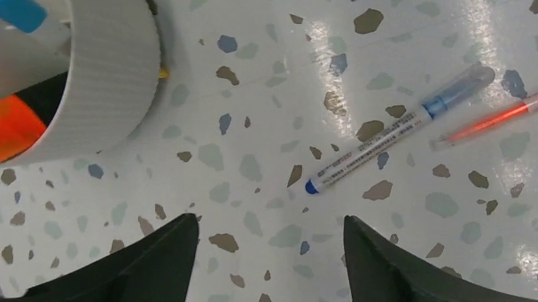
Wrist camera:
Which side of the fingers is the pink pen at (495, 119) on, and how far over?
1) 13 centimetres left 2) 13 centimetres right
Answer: 2
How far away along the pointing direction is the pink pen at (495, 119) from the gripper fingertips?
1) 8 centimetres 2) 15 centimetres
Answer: 1
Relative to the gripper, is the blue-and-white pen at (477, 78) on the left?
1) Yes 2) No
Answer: 2
